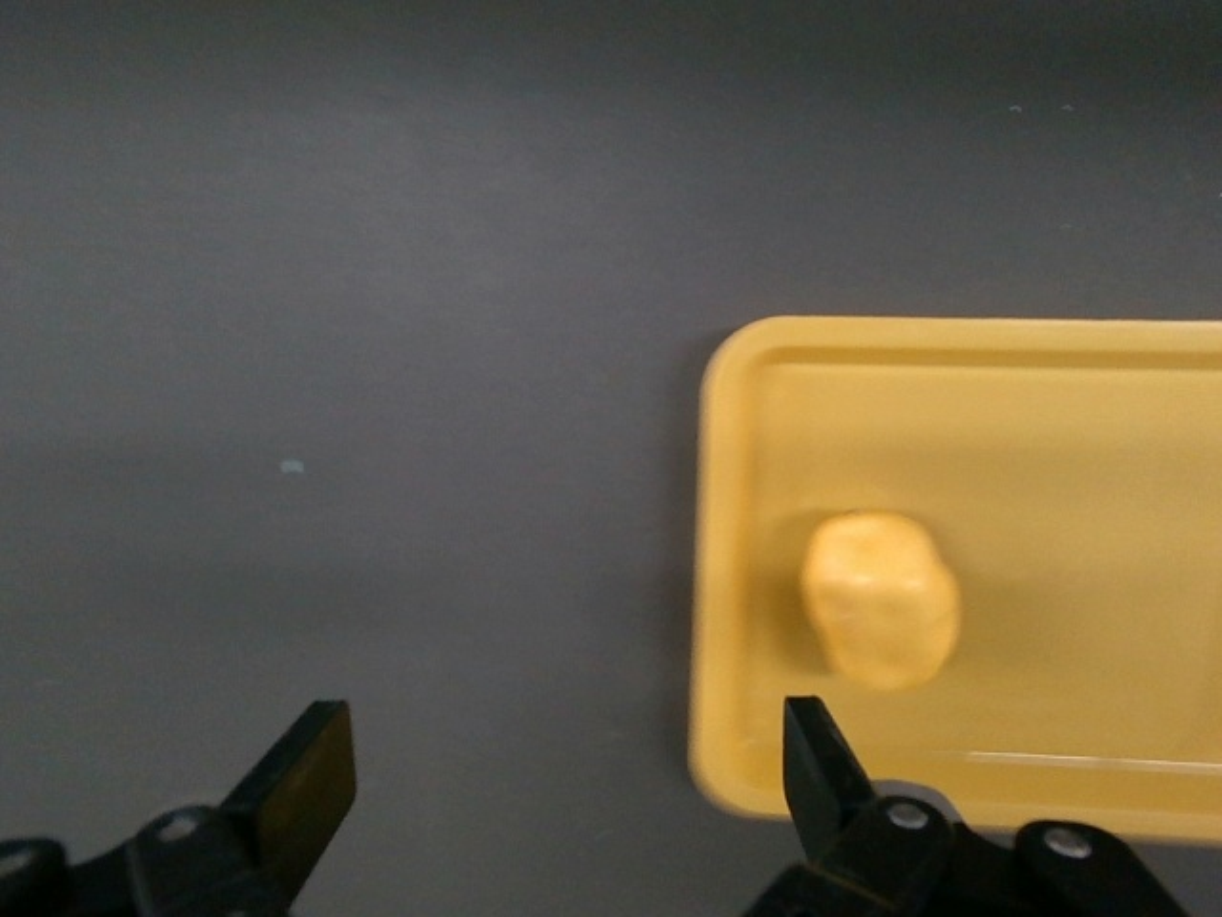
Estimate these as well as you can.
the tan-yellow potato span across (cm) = 7
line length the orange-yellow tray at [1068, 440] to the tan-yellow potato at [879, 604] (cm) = 13
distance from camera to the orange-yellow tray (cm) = 37
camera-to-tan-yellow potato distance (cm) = 34
